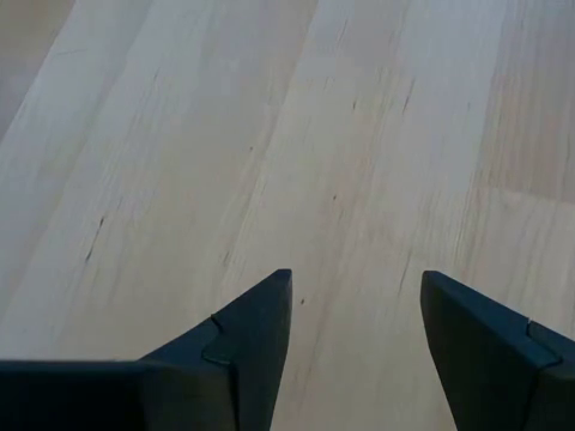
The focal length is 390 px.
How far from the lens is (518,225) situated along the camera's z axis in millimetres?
154

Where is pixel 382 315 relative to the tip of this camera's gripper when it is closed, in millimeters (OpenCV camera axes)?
(19, 20, 46)

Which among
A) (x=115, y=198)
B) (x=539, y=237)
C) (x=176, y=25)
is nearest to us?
(x=539, y=237)

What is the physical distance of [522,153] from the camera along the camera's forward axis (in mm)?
162

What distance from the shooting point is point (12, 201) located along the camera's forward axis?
0.663 feet

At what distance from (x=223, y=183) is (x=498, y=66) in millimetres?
142

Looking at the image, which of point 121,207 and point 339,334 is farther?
point 121,207

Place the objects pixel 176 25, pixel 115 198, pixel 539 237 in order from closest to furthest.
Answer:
pixel 539 237 → pixel 115 198 → pixel 176 25

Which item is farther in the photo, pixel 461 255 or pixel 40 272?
pixel 40 272

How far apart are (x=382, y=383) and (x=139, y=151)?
15.5cm

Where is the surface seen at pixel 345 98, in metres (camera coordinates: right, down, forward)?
(0.028, -0.056, 0.186)

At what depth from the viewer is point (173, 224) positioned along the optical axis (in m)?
0.183

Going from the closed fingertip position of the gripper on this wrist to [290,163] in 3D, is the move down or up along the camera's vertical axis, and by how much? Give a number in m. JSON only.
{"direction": "up", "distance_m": 0.044}

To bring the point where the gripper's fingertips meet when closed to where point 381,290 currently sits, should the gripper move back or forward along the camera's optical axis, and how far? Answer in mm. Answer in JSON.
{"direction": "forward", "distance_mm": 49}

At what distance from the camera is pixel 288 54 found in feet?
0.654

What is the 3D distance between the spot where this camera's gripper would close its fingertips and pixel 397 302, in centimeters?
5.5

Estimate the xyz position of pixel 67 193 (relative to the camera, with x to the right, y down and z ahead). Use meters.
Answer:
(-0.107, -0.011, 0.198)

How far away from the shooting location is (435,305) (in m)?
0.092

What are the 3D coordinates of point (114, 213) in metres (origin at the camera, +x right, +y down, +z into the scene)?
(-0.081, -0.001, 0.190)

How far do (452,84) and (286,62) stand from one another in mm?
82

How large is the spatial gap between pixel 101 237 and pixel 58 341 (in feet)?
0.158

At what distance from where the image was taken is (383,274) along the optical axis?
0.158 meters

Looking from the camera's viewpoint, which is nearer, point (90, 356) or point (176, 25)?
point (90, 356)

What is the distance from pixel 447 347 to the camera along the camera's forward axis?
85 mm

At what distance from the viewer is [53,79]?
221 millimetres

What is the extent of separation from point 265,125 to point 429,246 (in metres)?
0.095

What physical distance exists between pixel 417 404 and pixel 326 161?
108 mm
